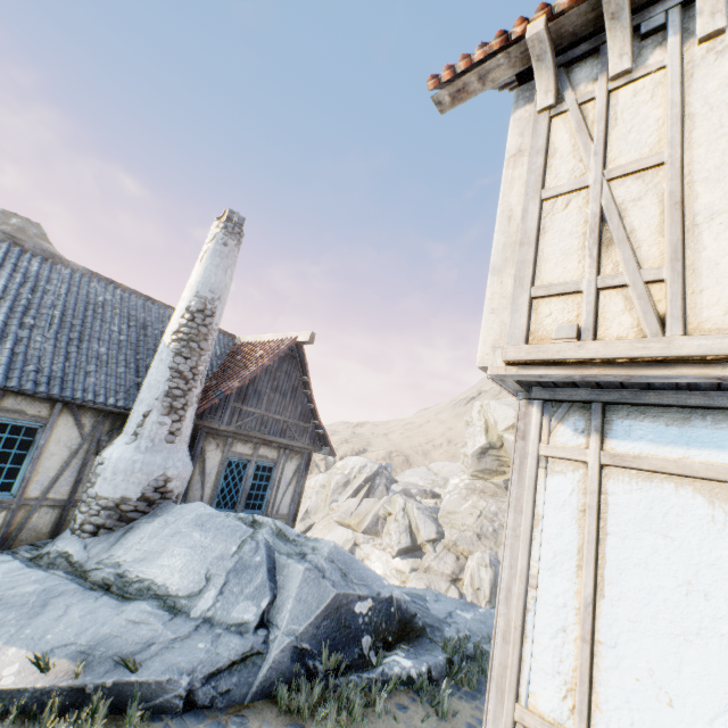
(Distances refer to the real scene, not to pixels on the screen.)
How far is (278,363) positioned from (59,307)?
486cm

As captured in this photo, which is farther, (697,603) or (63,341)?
(63,341)

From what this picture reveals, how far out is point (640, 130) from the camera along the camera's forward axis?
2699mm

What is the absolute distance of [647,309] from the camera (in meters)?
2.26

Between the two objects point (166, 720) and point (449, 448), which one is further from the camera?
point (449, 448)

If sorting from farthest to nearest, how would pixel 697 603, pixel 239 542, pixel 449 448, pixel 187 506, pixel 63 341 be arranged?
pixel 449 448, pixel 63 341, pixel 187 506, pixel 239 542, pixel 697 603

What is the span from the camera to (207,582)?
5.47 m

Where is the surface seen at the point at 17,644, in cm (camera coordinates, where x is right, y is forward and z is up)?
(-389, 409, -315)

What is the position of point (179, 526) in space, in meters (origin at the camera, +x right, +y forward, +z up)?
(-3.25, 6.40, -2.85)

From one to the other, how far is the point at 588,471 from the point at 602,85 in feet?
10.2

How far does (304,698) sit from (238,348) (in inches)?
348

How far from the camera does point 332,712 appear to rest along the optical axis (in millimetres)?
4316

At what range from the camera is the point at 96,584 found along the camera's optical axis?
5.54 metres

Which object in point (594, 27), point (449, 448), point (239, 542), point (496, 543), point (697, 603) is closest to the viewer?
point (697, 603)

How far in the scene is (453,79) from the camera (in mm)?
3869

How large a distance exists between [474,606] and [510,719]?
7.60m

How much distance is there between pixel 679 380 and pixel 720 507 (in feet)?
2.68

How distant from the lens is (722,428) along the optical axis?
2.32 metres

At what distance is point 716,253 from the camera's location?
2.16 metres

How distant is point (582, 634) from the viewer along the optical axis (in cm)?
241

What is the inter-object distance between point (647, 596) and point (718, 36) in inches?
151

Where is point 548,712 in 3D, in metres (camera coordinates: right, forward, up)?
(1.23, 2.42, -2.32)

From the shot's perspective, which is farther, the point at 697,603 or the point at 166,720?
the point at 166,720
